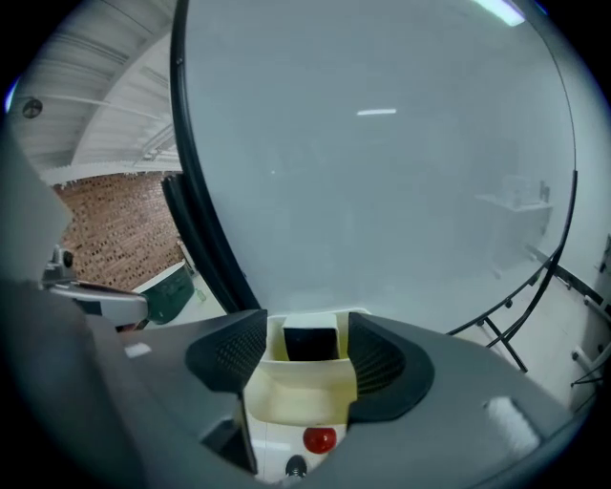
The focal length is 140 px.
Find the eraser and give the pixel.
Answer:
[313, 345]

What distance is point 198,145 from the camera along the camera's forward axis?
79mm

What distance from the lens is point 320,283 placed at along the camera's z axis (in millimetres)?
122

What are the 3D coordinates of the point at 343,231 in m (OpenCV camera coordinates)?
(0.026, -0.007, 0.102)

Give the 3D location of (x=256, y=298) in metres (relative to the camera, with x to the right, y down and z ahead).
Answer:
(-0.050, 0.056, 0.133)

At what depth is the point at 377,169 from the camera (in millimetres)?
82

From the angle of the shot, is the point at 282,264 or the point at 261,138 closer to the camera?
the point at 261,138

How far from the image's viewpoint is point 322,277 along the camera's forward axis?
0.119m

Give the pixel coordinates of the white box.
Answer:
[301,393]

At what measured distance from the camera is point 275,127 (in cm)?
7.5

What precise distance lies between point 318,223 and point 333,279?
5.1 cm

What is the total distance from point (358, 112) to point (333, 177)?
0.045 metres

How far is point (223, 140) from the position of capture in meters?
0.079

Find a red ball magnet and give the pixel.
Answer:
(319, 439)

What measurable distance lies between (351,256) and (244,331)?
8.8cm

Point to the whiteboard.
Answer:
[382, 171]

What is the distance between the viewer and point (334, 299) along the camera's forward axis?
5.07 inches

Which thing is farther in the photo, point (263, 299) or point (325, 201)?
point (263, 299)

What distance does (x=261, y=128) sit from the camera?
0.075 meters

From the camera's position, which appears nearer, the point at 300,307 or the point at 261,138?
the point at 261,138

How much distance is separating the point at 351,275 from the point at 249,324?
8.6cm
